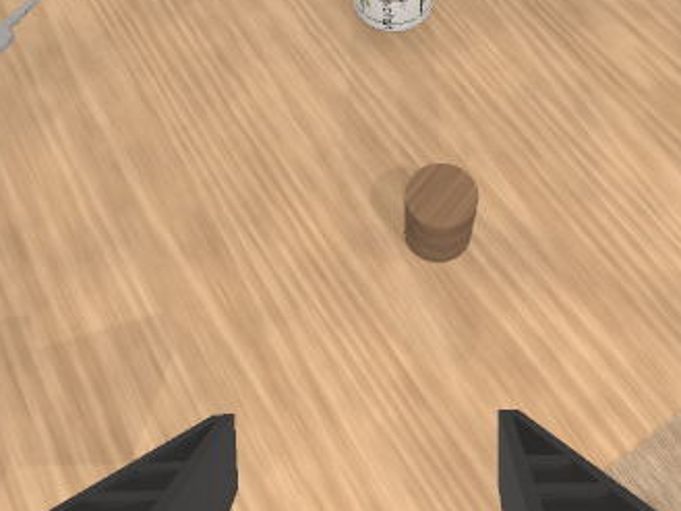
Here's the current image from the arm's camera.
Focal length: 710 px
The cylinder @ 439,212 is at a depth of 0.360 meters.
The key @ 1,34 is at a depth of 0.481 meters.
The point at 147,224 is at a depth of 0.420 meters.
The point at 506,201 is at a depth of 0.409 meters.
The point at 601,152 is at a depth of 0.418 meters.
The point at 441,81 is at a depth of 0.447 meters.
